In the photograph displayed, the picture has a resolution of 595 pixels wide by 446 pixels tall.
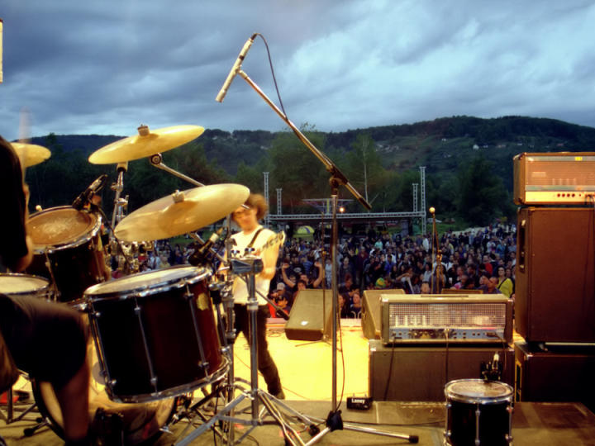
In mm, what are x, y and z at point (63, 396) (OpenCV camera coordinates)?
(-665, 492, 1513)

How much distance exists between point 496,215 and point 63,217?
107 ft

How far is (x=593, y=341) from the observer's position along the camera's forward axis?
3.05 m

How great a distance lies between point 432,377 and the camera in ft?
10.4

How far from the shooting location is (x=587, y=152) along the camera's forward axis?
3.10 meters

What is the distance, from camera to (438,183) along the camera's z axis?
138 feet

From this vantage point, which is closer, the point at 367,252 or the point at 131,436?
the point at 131,436

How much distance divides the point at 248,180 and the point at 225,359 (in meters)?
31.9

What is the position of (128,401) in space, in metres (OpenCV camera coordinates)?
(-0.70, 0.74, 2.20)

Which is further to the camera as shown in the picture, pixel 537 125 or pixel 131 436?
pixel 537 125

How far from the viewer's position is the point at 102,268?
311 centimetres

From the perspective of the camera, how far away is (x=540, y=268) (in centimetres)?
309

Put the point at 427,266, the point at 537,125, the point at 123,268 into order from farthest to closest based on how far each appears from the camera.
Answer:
the point at 537,125 → the point at 427,266 → the point at 123,268

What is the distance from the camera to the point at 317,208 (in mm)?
27740

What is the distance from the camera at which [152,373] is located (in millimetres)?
2163

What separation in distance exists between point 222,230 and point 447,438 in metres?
1.48

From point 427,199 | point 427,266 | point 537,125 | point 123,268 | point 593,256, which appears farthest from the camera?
point 537,125

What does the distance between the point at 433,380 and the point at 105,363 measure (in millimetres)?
1914

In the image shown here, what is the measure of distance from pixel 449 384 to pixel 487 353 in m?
0.75

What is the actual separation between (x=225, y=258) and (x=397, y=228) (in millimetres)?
26033

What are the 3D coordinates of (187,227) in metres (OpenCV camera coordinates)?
(-0.51, 0.02, 2.45)

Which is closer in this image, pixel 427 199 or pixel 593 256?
pixel 593 256

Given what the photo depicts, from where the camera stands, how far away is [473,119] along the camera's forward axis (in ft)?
176
